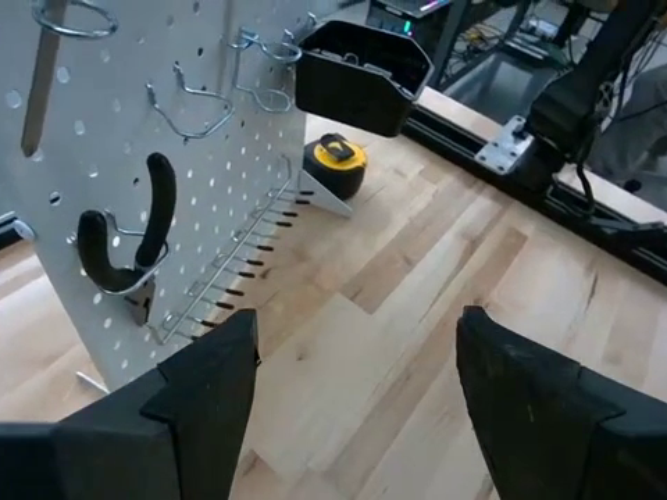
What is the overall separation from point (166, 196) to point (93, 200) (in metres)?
0.04

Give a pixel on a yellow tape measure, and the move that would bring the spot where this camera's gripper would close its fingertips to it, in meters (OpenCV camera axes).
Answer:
(336, 157), offset (-0.003, -0.135, 0.452)

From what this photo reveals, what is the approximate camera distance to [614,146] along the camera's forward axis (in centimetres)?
208.0

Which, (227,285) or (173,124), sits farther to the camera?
(227,285)

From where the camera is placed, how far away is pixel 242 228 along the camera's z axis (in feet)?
1.44

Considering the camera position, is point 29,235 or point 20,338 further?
point 20,338

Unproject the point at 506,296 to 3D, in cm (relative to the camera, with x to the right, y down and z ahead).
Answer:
(20.4, 5.5, 53.7)

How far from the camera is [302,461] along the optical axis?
36.6 cm

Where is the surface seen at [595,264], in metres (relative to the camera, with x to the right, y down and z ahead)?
(0.350, 0.020, 0.610)

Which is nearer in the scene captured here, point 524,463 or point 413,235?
point 524,463

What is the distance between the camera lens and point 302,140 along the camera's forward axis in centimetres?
51.1

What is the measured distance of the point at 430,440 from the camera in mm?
400

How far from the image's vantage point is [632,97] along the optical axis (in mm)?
1988

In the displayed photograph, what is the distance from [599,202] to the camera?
26.72 inches

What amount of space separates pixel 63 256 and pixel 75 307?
0.04 meters

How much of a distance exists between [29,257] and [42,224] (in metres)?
0.29

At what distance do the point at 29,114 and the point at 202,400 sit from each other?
17.1 centimetres

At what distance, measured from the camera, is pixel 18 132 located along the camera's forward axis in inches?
6.92
